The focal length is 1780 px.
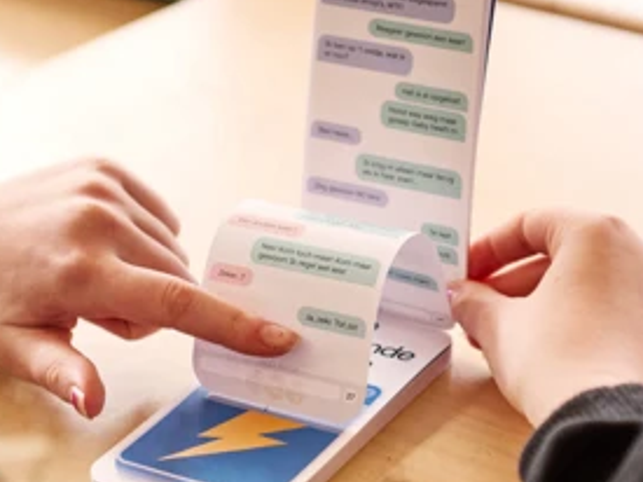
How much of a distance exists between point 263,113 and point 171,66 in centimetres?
12

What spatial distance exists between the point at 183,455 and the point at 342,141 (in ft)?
0.68

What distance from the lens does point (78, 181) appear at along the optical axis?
3.24 ft

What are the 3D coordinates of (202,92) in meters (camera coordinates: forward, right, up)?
(1.26, -0.08, 0.11)

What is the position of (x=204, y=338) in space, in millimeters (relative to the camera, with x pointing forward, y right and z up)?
(893, -59, -49)

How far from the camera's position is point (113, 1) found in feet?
5.15

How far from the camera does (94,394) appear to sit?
2.92 ft

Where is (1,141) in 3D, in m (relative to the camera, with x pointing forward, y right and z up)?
(1.20, -0.22, 0.07)

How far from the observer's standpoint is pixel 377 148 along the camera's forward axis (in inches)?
37.9

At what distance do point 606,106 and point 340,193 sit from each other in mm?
310

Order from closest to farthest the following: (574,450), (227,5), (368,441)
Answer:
(574,450)
(368,441)
(227,5)

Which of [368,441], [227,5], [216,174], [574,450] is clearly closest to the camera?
[574,450]

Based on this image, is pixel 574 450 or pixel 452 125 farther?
pixel 452 125

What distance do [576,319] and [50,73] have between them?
58 cm

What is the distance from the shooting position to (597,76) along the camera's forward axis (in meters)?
1.27

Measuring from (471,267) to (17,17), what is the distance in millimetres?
683

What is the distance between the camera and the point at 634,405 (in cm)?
76

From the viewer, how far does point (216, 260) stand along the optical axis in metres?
0.91

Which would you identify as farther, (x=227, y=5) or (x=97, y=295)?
(x=227, y=5)

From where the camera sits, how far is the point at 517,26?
1.36 metres

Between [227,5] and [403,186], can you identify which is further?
[227,5]

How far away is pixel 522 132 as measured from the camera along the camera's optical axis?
119cm

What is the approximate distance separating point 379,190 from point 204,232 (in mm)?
143
